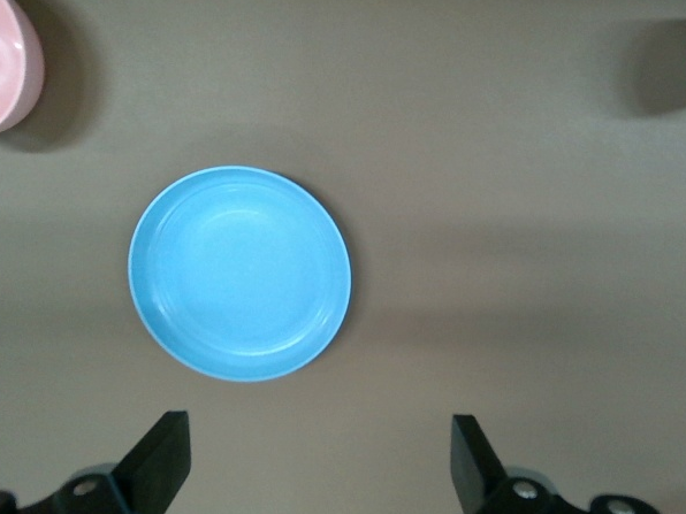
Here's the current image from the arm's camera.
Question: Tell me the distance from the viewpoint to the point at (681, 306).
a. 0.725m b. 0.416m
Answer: b

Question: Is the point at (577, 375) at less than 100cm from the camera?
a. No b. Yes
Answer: b

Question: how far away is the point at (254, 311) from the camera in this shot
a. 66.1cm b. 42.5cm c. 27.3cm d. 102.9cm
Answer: b

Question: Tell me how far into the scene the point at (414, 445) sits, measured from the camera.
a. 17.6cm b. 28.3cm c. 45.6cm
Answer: c

